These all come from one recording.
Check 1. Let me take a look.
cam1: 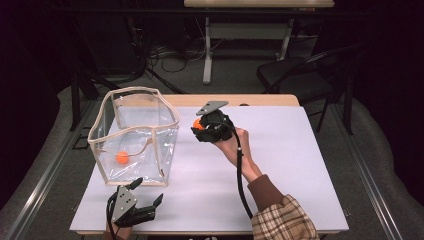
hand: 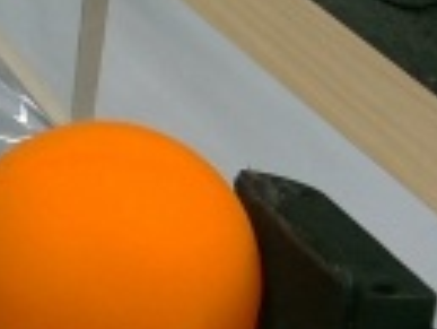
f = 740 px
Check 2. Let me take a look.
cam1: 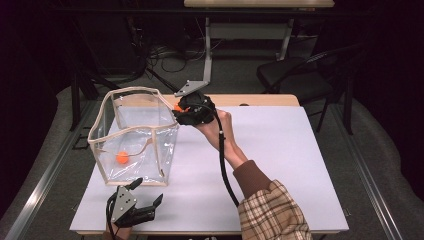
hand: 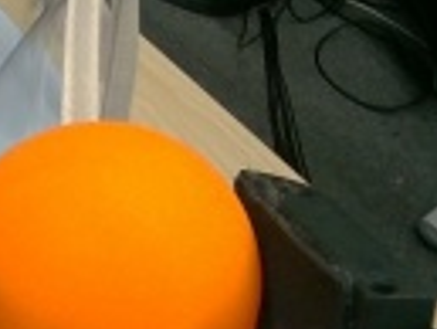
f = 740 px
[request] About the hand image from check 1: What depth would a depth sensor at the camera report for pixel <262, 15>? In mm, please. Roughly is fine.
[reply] 464mm
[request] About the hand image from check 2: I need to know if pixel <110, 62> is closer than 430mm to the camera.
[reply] Yes
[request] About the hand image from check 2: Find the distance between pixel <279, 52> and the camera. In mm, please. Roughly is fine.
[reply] 1681mm
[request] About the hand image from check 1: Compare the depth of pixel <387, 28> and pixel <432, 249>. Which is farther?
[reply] Pixel <387, 28>
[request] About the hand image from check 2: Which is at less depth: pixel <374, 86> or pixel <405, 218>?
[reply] Pixel <405, 218>
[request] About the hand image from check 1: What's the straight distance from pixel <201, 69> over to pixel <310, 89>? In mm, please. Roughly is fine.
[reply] 75mm
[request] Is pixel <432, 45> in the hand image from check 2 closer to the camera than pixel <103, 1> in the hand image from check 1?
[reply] No
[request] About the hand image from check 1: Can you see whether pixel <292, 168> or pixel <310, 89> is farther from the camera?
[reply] Pixel <310, 89>
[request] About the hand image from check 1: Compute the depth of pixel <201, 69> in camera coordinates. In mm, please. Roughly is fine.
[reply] 387mm
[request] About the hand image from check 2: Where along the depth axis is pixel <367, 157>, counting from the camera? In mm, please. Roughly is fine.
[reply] 1557mm
